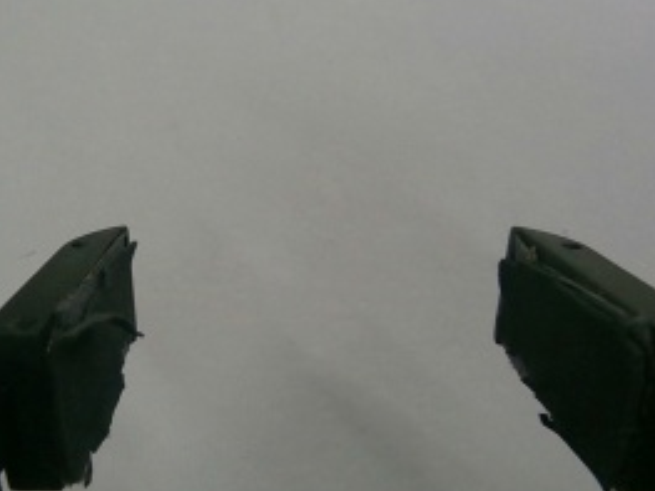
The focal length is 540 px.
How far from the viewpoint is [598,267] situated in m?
0.09

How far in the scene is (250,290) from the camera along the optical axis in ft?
0.56

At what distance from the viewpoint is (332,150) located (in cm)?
20.0

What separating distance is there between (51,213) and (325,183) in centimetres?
9.7

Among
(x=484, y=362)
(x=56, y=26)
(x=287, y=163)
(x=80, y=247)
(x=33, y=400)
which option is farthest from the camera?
(x=56, y=26)

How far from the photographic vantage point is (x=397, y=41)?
23.0cm

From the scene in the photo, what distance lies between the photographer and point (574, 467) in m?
0.15

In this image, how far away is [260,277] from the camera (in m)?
0.17

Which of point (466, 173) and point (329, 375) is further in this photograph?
point (466, 173)

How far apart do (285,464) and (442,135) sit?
0.13 metres

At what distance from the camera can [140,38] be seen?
0.22 meters

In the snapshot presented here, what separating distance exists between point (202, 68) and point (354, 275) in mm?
109

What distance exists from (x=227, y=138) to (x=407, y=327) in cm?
9.5

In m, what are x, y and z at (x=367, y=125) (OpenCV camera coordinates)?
(0.014, -0.045, 0.207)

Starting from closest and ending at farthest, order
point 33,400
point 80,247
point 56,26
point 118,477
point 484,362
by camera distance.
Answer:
point 33,400 < point 80,247 < point 118,477 < point 484,362 < point 56,26

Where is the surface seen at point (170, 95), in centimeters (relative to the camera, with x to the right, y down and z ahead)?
(-6.2, -5.9, 20.9)

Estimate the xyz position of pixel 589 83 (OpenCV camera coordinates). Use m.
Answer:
(0.102, -0.064, 0.224)

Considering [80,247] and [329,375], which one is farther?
[329,375]

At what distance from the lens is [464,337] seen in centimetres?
16.9

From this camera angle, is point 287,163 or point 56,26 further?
point 56,26

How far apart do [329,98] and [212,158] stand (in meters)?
0.05

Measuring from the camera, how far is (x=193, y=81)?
0.21 meters

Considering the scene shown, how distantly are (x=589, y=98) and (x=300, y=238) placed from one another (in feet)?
0.42
